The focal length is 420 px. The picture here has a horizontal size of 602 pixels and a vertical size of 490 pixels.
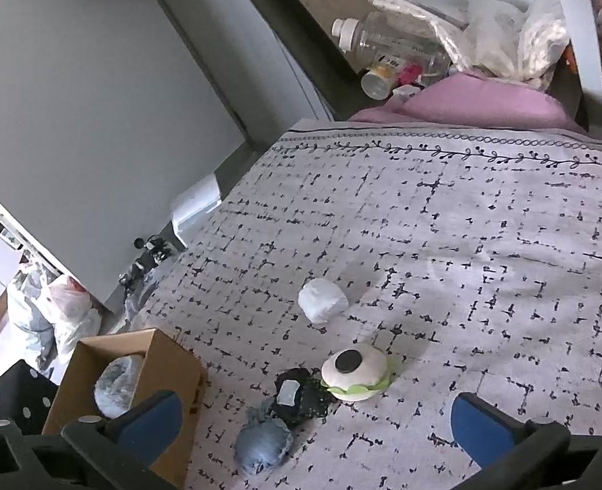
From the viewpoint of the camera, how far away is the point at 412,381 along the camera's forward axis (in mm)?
335

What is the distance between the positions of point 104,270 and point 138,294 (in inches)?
10.17

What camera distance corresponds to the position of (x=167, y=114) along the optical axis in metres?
1.513

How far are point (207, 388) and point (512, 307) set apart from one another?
0.332 metres

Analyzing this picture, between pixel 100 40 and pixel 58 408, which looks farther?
pixel 100 40

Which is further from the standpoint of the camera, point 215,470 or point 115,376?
point 115,376

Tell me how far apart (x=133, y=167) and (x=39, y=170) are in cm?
36.3

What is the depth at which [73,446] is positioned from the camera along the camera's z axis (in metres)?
0.071

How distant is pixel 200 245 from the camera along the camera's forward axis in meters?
0.626

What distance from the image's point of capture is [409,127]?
1.930 feet

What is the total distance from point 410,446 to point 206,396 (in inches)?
9.55

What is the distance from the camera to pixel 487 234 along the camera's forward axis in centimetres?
40.5

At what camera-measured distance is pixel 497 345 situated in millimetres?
315

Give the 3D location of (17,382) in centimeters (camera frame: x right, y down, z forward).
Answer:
(-93.5, 41.5, 109.4)

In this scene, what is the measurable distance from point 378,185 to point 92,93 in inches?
47.26

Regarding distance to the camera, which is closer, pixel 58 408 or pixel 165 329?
pixel 58 408

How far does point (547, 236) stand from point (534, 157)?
0.125 meters

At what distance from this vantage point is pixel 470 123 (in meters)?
0.562

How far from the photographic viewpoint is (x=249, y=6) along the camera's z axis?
120.0 centimetres

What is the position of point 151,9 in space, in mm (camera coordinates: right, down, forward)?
(-567, -906, 1348)

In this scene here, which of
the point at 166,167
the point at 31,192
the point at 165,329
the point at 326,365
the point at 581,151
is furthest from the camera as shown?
the point at 166,167

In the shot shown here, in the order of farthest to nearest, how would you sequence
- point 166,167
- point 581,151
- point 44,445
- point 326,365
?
1. point 166,167
2. point 581,151
3. point 326,365
4. point 44,445

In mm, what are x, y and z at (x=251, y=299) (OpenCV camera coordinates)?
(-60, 66, 508)
